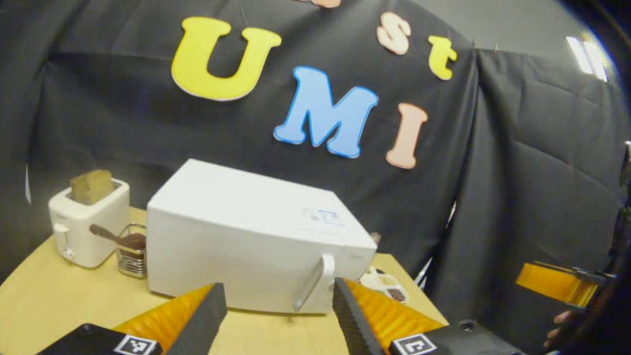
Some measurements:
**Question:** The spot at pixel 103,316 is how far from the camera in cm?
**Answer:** approx. 24.9 cm

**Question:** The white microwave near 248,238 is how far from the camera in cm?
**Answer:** approx. 37.1 cm

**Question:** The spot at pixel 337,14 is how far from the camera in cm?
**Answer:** approx. 73.5 cm

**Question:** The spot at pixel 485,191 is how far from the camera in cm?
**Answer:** approx. 94.9 cm

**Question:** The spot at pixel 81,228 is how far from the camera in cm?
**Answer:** approx. 30.0 cm

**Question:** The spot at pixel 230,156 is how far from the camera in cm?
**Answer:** approx. 78.6 cm

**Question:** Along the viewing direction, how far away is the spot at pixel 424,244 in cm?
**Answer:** approx. 118.7 cm

